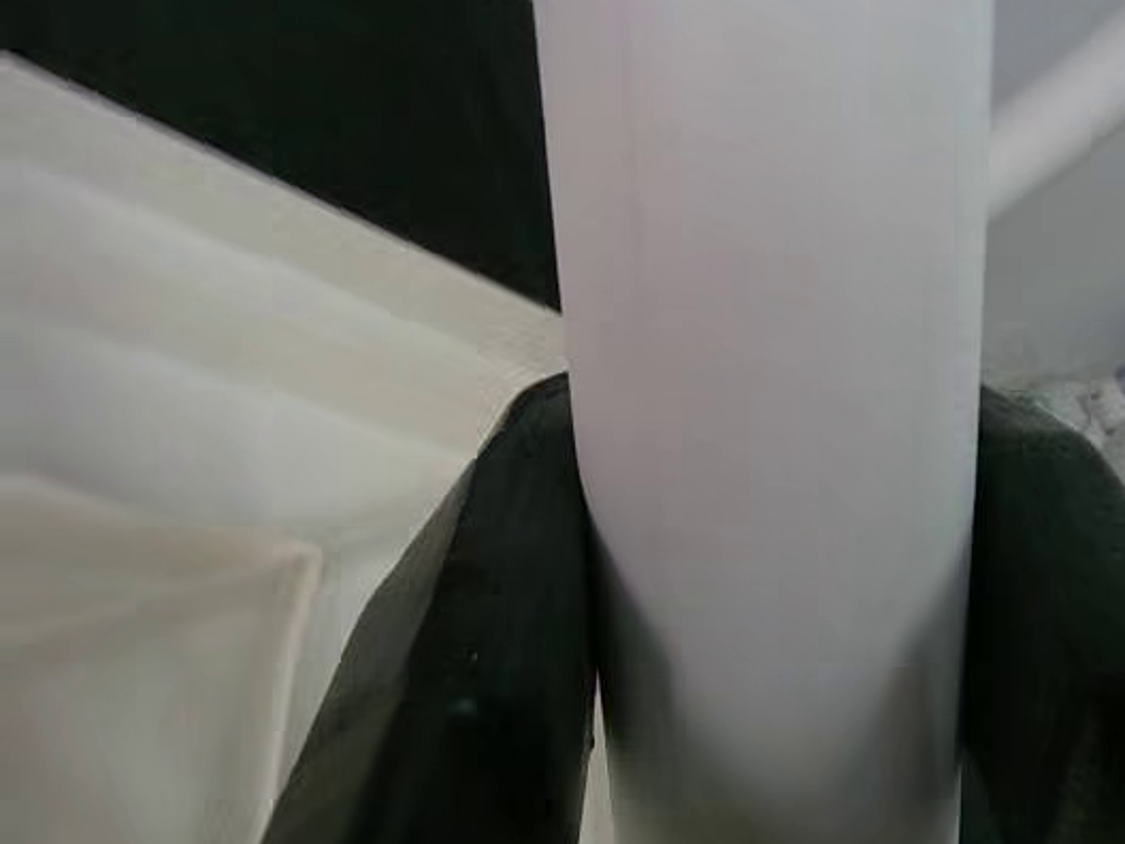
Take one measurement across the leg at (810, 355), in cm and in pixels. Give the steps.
Physical size ≈ 3.2 cm
Opposite edges: (569, 355), (979, 355)
Size in the image = 979 − 569 = 410 px
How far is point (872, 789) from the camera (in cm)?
6.9
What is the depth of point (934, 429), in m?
0.064
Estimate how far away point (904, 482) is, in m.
0.063
